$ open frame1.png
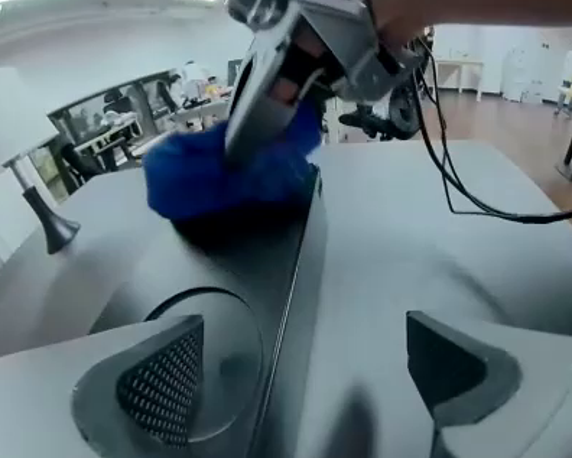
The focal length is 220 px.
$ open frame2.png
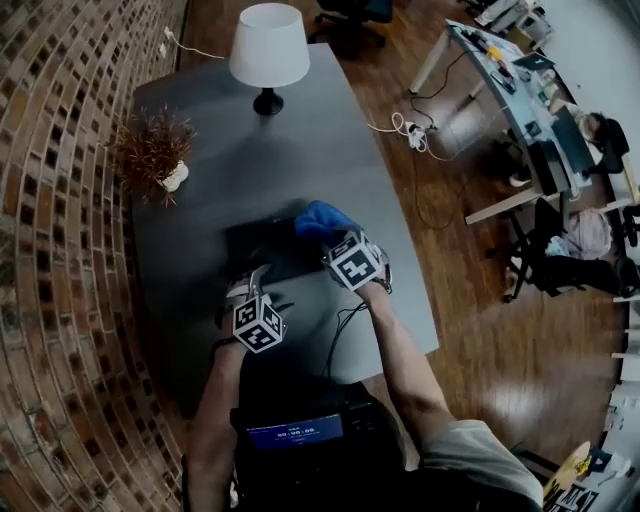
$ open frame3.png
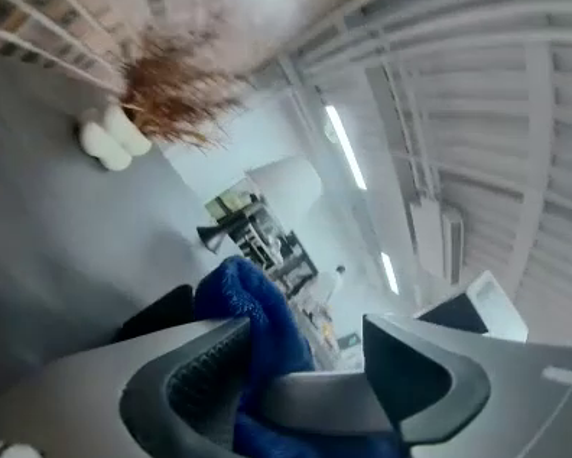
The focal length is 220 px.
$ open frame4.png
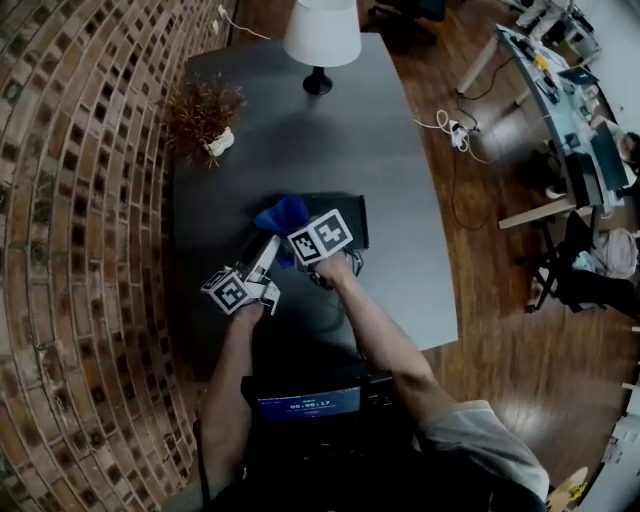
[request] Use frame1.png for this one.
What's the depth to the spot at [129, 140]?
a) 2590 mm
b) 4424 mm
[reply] a)
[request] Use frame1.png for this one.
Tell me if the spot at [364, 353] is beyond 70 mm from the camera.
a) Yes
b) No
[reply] a)
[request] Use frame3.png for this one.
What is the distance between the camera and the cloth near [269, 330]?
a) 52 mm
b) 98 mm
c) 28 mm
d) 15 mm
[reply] b)
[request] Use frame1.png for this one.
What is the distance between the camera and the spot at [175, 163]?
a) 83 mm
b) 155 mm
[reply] b)
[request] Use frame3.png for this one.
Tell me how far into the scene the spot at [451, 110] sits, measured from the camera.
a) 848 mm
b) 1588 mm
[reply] b)
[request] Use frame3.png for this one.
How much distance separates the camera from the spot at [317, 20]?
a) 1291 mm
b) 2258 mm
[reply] a)
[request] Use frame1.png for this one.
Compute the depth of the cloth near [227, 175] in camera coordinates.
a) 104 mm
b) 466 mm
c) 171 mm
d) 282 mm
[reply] c)
